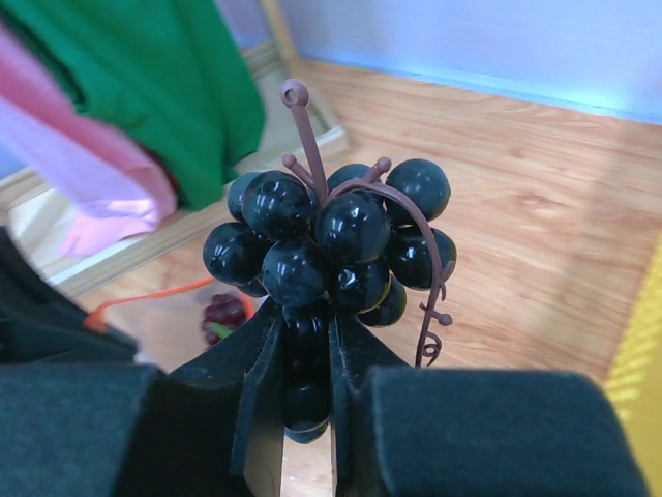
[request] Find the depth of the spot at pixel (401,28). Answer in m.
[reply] Approximately 0.557 m
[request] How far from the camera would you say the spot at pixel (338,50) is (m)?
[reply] Approximately 0.641 m
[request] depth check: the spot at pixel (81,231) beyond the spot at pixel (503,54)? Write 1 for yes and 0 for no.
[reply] 1
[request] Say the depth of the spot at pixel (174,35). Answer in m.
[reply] Approximately 0.439 m
